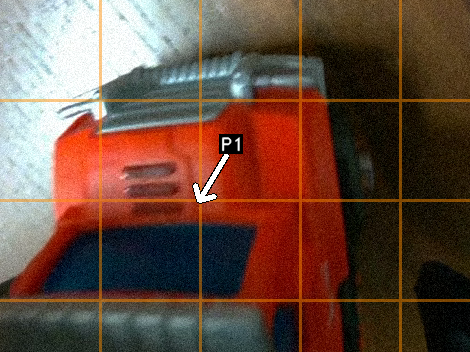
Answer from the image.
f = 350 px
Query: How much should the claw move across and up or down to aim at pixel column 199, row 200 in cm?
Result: Roughly 1 centimeter left and 4 centimeters up.
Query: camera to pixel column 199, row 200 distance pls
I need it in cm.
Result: 6 centimeters, roughly.
